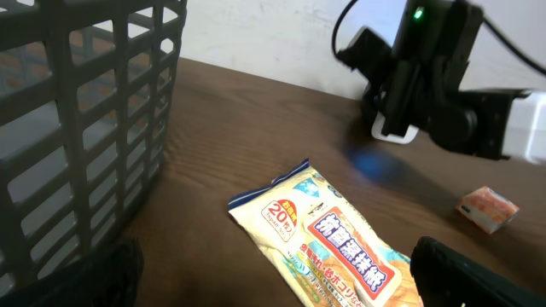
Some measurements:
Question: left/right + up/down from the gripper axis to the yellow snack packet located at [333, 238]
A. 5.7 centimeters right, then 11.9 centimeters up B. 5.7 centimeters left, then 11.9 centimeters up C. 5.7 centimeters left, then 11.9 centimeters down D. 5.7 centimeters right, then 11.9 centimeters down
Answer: D

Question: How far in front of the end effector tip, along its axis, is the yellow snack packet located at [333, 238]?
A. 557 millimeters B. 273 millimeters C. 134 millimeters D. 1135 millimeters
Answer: C

